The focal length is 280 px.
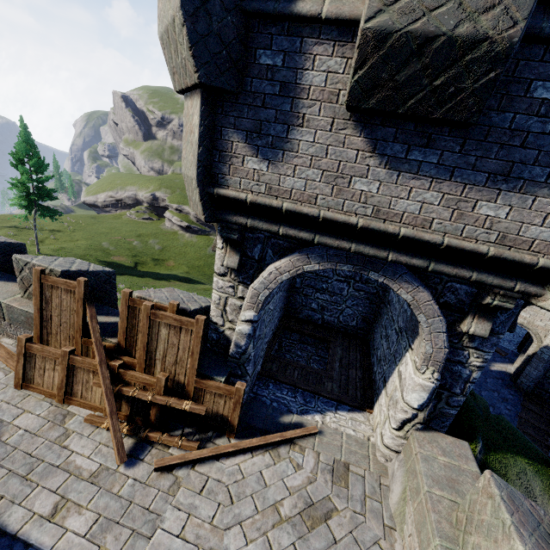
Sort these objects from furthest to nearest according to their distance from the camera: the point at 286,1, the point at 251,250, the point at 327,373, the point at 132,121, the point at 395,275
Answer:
the point at 132,121 > the point at 327,373 > the point at 251,250 > the point at 395,275 > the point at 286,1

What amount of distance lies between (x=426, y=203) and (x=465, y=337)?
2381mm

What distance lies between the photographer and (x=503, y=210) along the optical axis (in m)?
3.24

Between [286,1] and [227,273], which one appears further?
[227,273]

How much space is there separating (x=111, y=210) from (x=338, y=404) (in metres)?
70.9

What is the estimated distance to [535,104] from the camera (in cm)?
286

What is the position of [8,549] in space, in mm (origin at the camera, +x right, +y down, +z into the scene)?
(-3342, 3440, 3437)

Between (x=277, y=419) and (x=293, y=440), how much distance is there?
51 cm

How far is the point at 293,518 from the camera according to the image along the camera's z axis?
13.9ft

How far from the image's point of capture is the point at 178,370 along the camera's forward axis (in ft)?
16.9

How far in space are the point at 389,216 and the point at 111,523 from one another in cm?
566

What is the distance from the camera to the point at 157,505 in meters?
4.08

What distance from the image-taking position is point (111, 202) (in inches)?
2463

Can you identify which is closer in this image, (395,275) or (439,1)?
(439,1)

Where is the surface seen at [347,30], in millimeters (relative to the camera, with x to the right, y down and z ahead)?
(801, -2708, 3059)

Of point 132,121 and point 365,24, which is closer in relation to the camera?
point 365,24

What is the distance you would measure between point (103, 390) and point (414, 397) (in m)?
5.33

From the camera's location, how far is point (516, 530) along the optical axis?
2741mm

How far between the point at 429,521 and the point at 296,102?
5.72m

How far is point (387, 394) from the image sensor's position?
5.64m

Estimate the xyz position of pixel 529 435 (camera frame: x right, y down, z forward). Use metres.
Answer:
(10.87, 6.84, 11.76)

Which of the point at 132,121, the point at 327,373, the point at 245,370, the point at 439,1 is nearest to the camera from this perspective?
the point at 439,1

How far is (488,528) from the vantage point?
3032 millimetres
